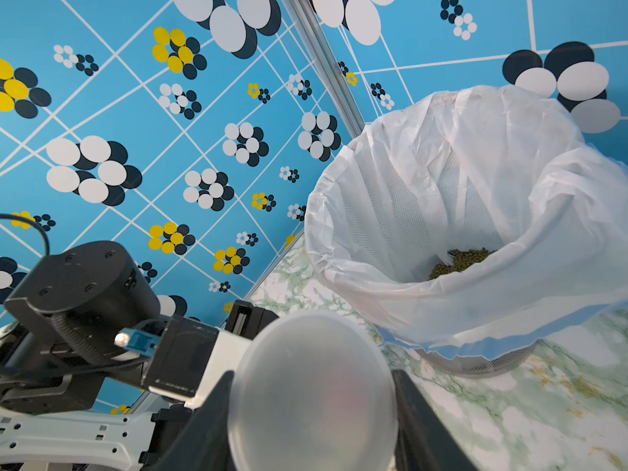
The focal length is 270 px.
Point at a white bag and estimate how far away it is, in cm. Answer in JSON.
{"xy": [474, 170], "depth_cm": 31.9}
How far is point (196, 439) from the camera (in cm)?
6.5
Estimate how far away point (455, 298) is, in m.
0.179
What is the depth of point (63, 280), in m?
0.174
